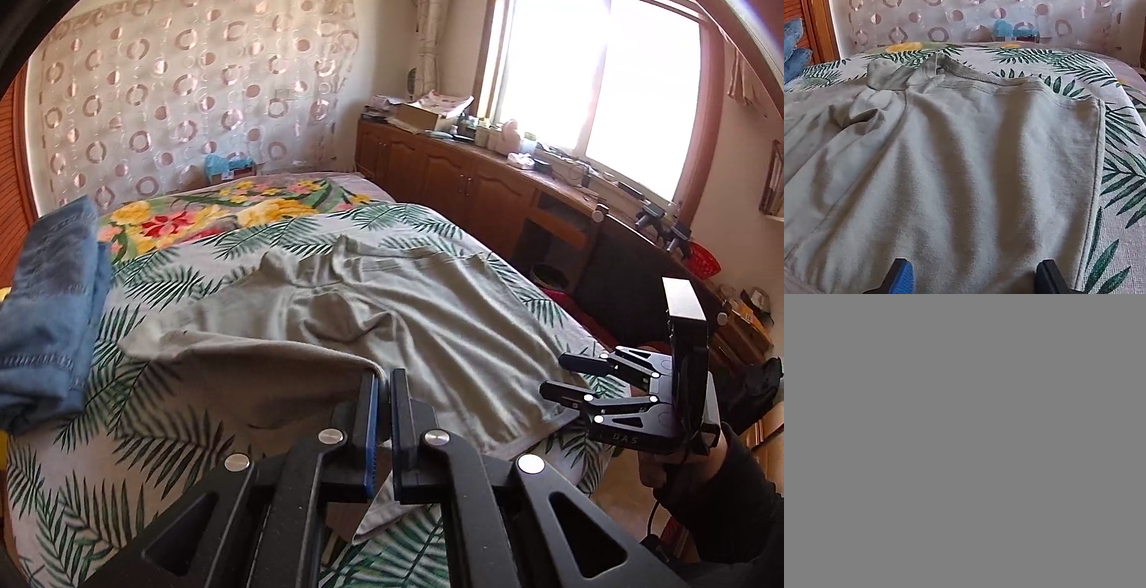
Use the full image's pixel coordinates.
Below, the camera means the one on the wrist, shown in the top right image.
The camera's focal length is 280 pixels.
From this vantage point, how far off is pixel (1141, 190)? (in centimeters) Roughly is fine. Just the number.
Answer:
15
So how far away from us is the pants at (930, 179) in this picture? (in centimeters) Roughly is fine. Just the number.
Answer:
16
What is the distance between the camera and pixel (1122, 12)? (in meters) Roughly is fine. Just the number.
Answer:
1.92
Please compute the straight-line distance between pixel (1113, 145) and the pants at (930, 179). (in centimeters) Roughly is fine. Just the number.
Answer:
12
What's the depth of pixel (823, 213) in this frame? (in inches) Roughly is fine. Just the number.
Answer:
6
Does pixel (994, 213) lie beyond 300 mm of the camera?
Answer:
no
